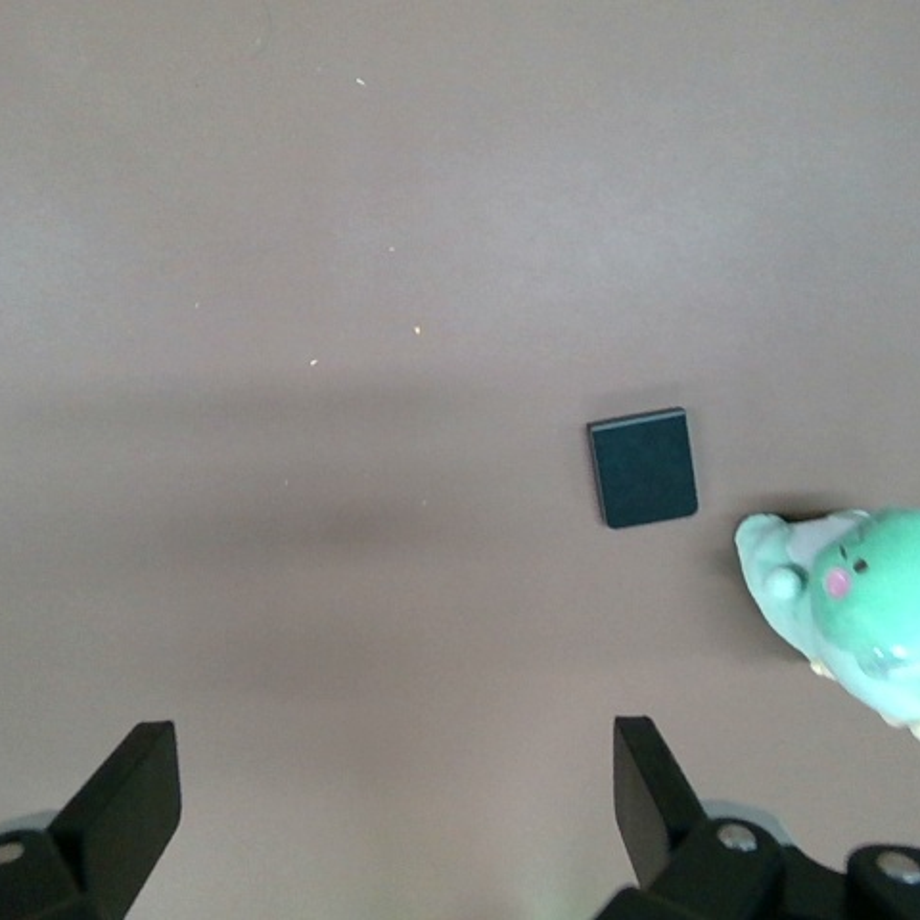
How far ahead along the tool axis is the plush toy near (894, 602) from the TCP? Looks like 9.3 inches.
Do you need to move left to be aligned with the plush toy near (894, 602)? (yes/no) No
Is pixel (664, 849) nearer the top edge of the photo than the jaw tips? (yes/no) No.
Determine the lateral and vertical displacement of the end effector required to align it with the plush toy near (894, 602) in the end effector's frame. It's 10.3 inches to the right and 1.8 inches down in the gripper's frame.
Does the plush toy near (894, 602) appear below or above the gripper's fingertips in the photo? The plush toy near (894, 602) appears above the gripper's fingertips in the photo.
